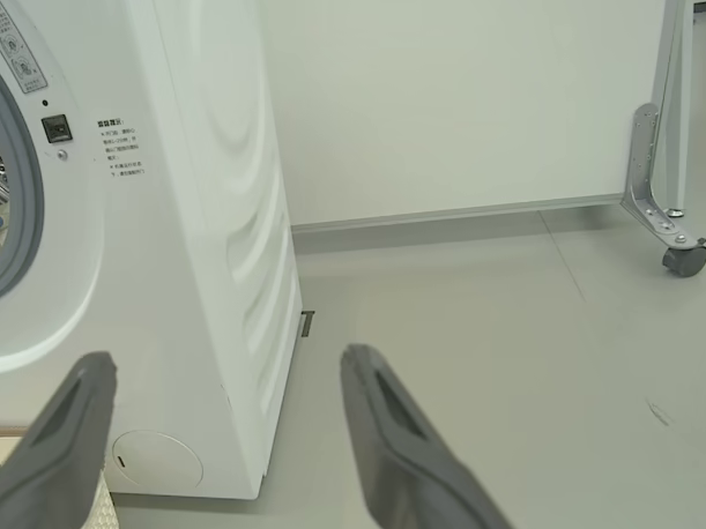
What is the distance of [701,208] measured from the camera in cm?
120.5

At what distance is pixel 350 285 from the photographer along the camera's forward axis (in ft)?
3.513

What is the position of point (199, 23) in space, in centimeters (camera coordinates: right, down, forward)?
(-13.5, -21.3, 49.4)

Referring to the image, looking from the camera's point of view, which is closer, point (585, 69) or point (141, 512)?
point (141, 512)

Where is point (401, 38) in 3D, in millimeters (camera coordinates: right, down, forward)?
(74, -371, 989)

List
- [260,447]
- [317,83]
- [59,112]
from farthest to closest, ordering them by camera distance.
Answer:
1. [317,83]
2. [260,447]
3. [59,112]

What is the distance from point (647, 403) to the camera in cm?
76.2

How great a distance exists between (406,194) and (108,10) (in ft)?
2.627

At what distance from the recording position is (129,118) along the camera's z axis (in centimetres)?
39.9

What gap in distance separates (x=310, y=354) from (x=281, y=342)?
0.122m

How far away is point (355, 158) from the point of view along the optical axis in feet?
3.553

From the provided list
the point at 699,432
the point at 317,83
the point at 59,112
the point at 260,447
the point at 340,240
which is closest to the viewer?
the point at 59,112

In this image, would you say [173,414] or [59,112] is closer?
[59,112]

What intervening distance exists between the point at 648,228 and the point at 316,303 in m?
0.556

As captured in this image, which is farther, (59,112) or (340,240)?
(340,240)

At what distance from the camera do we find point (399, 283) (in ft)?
3.485

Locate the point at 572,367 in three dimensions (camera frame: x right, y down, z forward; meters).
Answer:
(0.286, 0.139, 0.829)

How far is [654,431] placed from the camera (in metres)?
0.720

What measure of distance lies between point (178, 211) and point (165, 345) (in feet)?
0.462

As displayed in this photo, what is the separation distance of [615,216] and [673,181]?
0.112 m

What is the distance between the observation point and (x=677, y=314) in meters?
0.917

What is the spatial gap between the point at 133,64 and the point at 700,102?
1.793m

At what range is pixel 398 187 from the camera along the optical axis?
1114 mm
